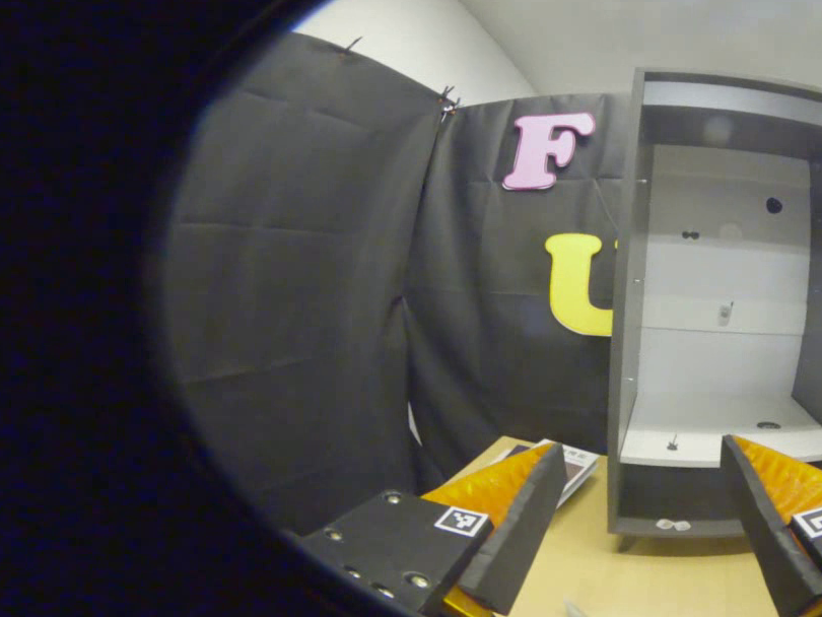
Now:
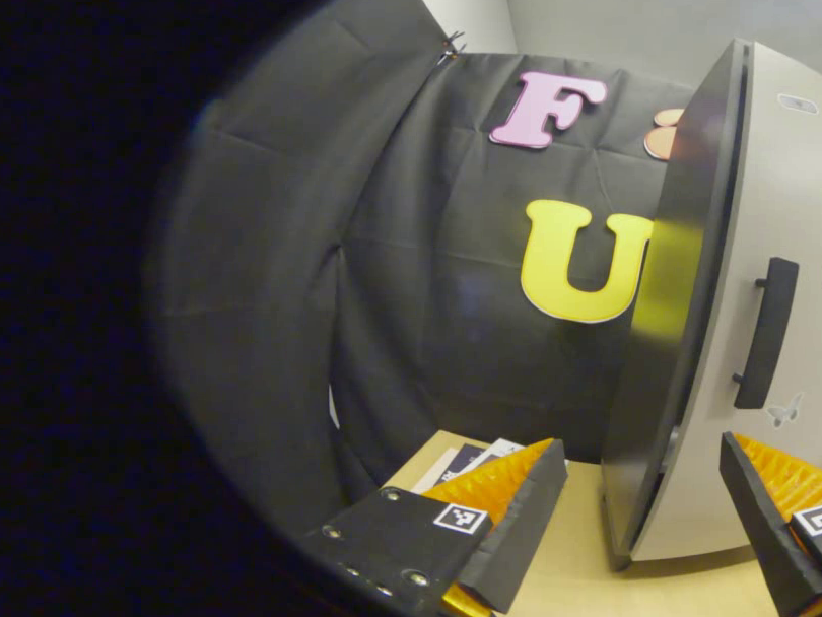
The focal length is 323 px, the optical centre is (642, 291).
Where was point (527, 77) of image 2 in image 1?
[520, 123]
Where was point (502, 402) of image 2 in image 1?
[551, 409]
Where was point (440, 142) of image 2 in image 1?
[463, 198]
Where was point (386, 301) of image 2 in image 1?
[446, 336]
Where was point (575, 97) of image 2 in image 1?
[568, 133]
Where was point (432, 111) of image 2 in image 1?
[449, 170]
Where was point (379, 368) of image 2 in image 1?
[448, 389]
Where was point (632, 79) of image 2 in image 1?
[616, 103]
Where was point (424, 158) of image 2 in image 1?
[453, 214]
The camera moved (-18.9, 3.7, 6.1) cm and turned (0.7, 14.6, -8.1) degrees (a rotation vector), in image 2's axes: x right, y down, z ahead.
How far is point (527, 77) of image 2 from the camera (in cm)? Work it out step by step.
Same point in image 1: (520, 123)
Lens distortion: too large to triangulate
Estimated depth ~ 78.3 cm
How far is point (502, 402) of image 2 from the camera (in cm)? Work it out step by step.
Same point in image 1: (551, 409)
Lens distortion: too large to triangulate
Estimated depth ~ 71.1 cm
